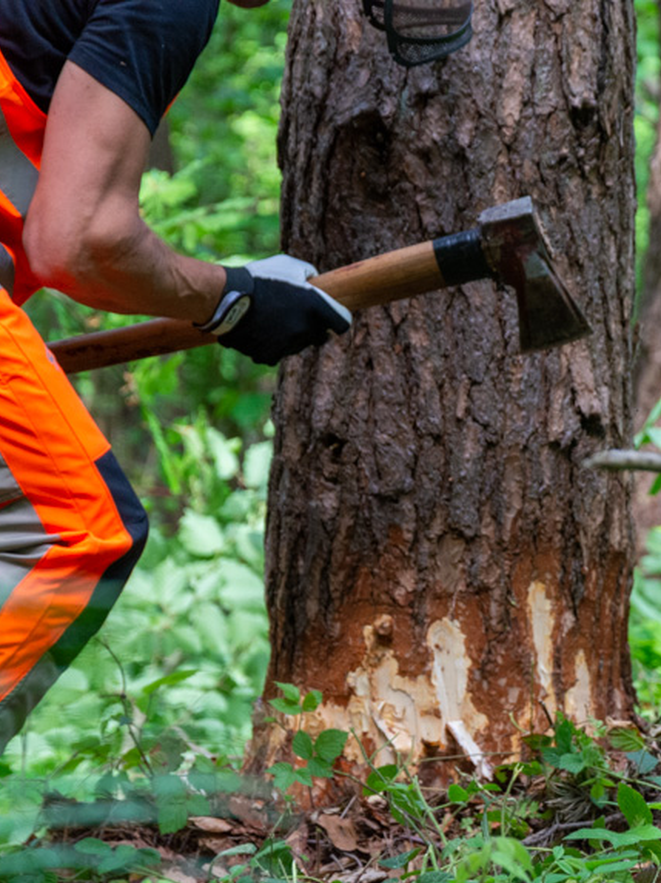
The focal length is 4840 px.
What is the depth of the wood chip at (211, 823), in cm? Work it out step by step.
Endpoints: (190, 821), (233, 827)
True span ≈ 5.4 cm
Span in the image = sqrt((233 - 190)^2 + (827 - 821)^2) = 43 px
Distance = focal length * true span / span in the image = 4840 * 5.4 / 43 = 607.8 cm
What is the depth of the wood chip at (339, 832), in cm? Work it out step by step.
Endpoints: (323, 813), (351, 851)
True span ≈ 5.9 cm
Span in the image = sqrt((351 - 323)^2 + (851 - 813)^2) = 47 px
Distance = focal length * true span / span in the image = 4840 * 5.9 / 47 = 607.6 cm
